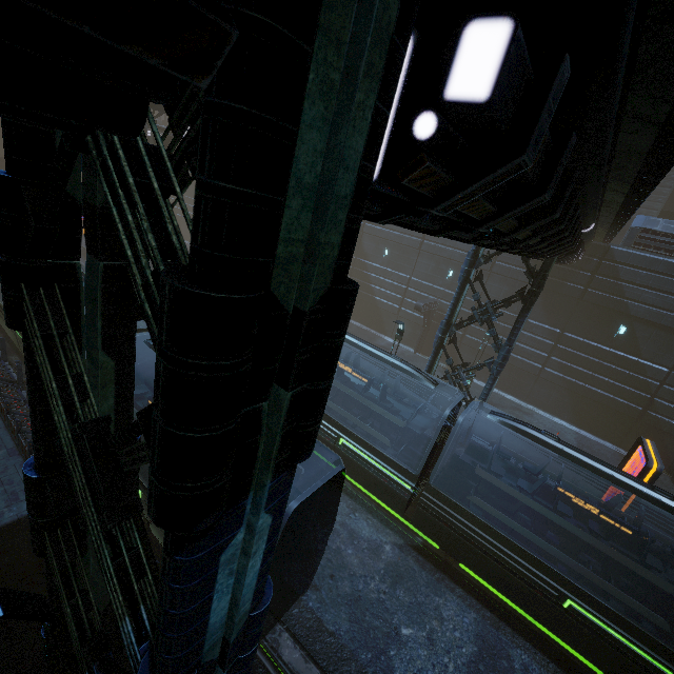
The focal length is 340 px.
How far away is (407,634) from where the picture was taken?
10180 mm

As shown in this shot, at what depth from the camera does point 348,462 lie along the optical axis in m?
13.8

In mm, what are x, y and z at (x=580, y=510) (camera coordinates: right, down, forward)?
(7670, 5450, 10602)

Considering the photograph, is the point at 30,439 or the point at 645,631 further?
the point at 30,439

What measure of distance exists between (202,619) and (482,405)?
13.9m

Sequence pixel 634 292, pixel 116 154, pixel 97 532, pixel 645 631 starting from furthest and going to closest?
1. pixel 634 292
2. pixel 645 631
3. pixel 97 532
4. pixel 116 154

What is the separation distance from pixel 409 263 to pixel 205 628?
1148 inches

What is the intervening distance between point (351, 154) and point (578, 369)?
2735 cm

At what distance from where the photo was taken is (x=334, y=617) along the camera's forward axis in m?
10.1

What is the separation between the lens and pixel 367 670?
914 cm

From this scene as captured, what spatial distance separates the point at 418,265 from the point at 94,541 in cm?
2869

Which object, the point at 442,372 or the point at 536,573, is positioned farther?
the point at 442,372

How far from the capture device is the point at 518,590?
1045 centimetres

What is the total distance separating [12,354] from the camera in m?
17.0

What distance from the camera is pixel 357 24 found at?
1.36 meters

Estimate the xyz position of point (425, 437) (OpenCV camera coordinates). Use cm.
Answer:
(377, 426, 1428)

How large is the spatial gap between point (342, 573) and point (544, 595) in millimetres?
6127

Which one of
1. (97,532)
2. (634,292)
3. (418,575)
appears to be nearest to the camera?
(97,532)

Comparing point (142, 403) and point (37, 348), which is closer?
point (37, 348)

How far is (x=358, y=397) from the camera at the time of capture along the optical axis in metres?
13.1

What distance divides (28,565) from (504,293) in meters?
27.9

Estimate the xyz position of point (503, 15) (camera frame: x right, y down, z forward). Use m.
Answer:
(0.78, -1.50, 1.57)

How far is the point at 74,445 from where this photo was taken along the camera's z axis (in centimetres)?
271
